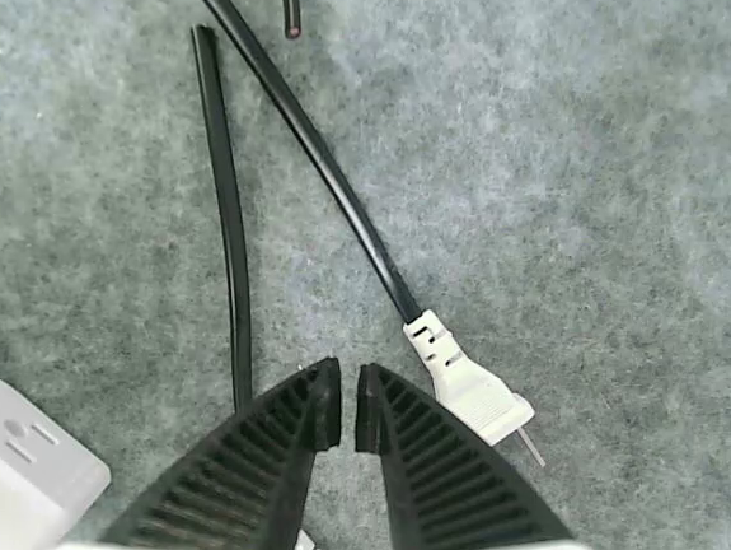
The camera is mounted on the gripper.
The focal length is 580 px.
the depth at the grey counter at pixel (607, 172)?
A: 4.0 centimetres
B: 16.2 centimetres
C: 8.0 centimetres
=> B
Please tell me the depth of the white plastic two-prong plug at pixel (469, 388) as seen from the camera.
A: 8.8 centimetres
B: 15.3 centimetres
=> B
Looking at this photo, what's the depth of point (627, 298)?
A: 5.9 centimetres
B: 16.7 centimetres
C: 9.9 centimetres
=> B
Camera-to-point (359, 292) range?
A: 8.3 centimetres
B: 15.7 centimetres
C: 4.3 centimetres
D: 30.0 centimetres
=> B
